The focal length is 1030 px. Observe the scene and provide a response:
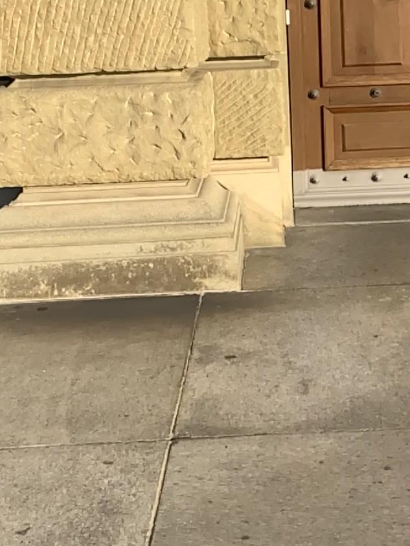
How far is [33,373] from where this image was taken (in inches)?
152

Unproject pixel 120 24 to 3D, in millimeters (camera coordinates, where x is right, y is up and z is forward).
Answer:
(-372, 1086, 4453)

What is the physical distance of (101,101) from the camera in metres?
4.56

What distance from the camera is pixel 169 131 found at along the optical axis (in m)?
4.57

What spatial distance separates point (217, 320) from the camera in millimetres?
4301

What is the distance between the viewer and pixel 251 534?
2770mm

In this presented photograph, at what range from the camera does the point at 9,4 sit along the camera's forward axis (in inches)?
177

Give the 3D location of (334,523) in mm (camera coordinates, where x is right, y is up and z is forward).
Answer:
(342, -655, 2781)

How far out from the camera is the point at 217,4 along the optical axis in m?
4.70

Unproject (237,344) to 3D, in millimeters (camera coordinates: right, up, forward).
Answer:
(126, -273, 4028)

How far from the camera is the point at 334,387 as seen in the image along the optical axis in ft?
11.8

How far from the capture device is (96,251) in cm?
442
